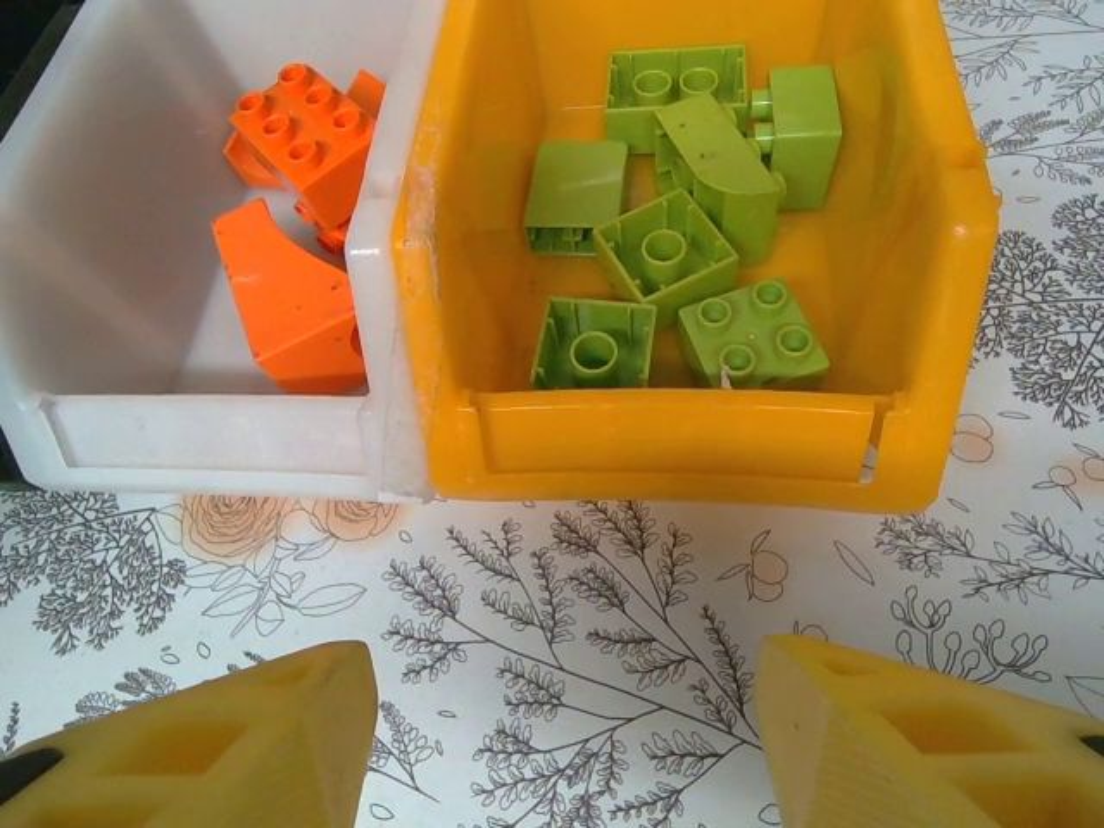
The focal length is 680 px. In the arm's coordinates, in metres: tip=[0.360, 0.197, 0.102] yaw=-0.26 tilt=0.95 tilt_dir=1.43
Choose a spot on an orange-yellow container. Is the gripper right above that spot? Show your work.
Orange-yellow container: at (887, 268)
Spot straight below the gripper: (621, 718)
Error right in the image ≈ 0.072 m
Error up in the image ≈ 0.090 m
Image right, in the arm's axes = (cos(yaw), sin(yaw)) = (cos(-0.26), sin(-0.26)) = (0.966, -0.257)
Image up, in the arm's axes = (-sin(yaw), cos(yaw)) = (0.257, 0.966)
Move = error right × image right + error up × image up = 0.072 × (0.966, -0.257) + 0.090 × (0.257, 0.966) = (0.093, 0.068) m
New position = tip + move = (0.360, 0.197) + (0.093, 0.068) = (0.453, 0.265) m
Distance to move = √(0.093² + 0.068²) = 0.115 m
Lined up (within 0.02 m)? 0.115 ≥ 0.02, so no
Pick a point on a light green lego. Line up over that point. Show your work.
Light green lego: at (577, 190)
Spot straight below the gripper: (621, 718)
Error right in the image ≈ -0.002 m
Error up in the image ≈ 0.157 m
Image right, in the arm's axes = (cos(yaw), sin(yaw)) = (cos(-0.26), sin(-0.26)) = (0.966, -0.257)
Image up, in the arm's axes = (-sin(yaw), cos(yaw)) = (0.257, 0.966)
Move = error right × image right + error up × image up = -0.002 × (0.966, -0.257) + 0.157 × (0.257, 0.966) = (0.038, 0.152) m
New position = tip + move = (0.360, 0.197) + (0.038, 0.152) = (0.398, 0.349) m
Distance to move = √(0.038² + 0.152²) = 0.157 m
Lined up before the move (within 0.02 m)? 0.157 ≥ 0.02, so no
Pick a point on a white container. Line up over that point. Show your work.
White container: at (169, 370)
Spot straight below the gripper: (621, 718)
Error right in the image ≈ -0.149 m
Error up in the image ≈ 0.113 m
Image right, in the arm's axes = (cos(yaw), sin(yaw)) = (cos(-0.26), sin(-0.26)) = (0.966, -0.257)
Image up, in the arm's axes = (-sin(yaw), cos(yaw)) = (0.257, 0.966)
Move = error right × image right + error up × image up = -0.149 × (0.966, -0.257) + 0.113 × (0.257, 0.966) = (-0.115, 0.147) m
New position = tip + move = (0.360, 0.197) + (-0.115, 0.147) = (0.245, 0.344) m
Distance to move = √((-0.115)² + 0.147²) = 0.187 m
Lined up before the move (within 0.02 m)? 0.187 ≥ 0.02, so no
